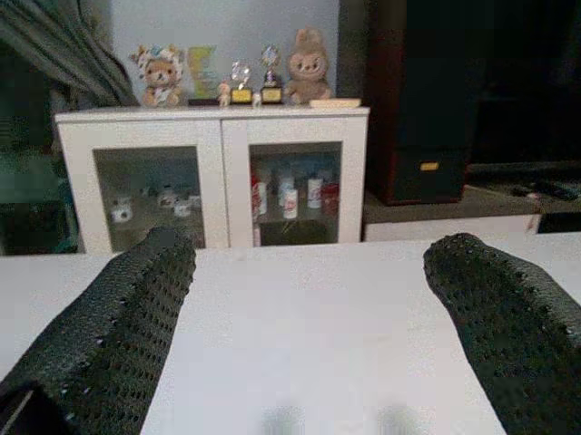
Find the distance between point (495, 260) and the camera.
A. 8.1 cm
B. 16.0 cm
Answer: A
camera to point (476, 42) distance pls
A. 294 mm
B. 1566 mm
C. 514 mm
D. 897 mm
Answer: D
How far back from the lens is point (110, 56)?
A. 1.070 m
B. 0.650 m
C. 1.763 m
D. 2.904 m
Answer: A
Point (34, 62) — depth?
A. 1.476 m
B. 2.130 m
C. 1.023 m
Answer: C
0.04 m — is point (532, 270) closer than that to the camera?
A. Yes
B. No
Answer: B
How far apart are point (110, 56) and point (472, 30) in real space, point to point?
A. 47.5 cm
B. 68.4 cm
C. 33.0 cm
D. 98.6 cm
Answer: D
